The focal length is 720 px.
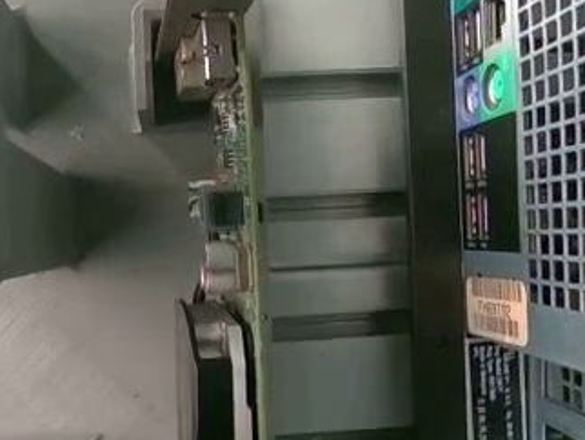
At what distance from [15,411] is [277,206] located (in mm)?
109

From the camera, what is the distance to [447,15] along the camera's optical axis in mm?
229

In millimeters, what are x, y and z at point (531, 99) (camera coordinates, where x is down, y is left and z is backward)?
(-29, -58, -187)

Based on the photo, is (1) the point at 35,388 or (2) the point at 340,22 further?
(2) the point at 340,22

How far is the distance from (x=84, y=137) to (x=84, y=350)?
6.9cm

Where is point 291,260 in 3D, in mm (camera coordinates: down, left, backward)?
(14, 1, -240)

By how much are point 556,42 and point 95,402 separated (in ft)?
0.545

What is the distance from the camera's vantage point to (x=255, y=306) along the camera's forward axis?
155mm

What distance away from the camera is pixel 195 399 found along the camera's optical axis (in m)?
0.154

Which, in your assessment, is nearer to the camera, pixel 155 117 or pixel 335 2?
pixel 155 117

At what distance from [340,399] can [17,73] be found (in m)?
0.147

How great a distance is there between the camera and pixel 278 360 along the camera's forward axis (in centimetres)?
23.8

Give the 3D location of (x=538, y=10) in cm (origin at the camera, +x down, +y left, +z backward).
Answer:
(-5.0, -5.8, -18.2)

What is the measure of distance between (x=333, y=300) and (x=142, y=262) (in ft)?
0.212

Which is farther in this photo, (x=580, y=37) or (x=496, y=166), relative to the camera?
(x=496, y=166)

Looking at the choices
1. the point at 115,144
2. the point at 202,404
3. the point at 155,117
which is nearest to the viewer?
the point at 202,404

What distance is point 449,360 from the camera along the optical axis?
231mm

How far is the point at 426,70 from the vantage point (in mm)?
229

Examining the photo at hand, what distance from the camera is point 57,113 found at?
0.225 meters

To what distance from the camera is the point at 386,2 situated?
246 mm

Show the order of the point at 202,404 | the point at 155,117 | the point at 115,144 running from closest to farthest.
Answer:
the point at 202,404, the point at 155,117, the point at 115,144

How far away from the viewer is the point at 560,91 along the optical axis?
0.173 m

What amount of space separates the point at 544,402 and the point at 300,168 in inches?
4.10
